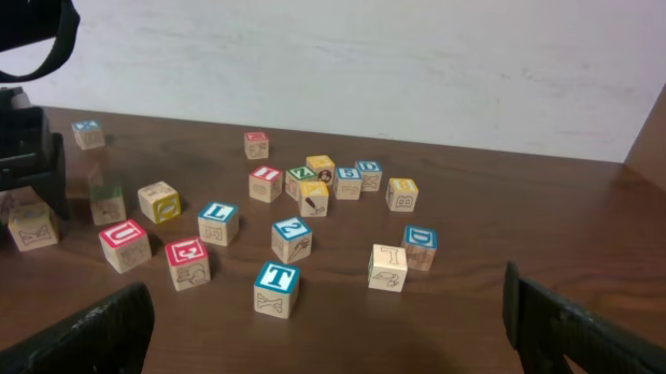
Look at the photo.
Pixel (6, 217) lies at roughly 34 centimeters from the camera.
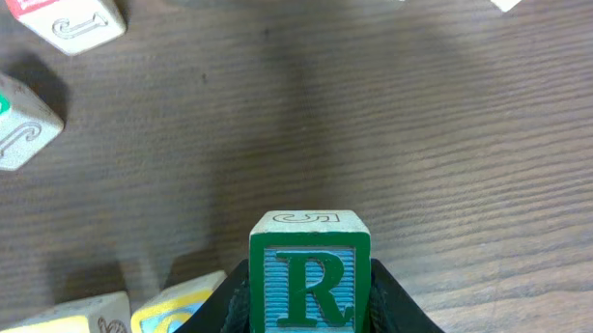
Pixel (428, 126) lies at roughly 16 centimeters from the camera.
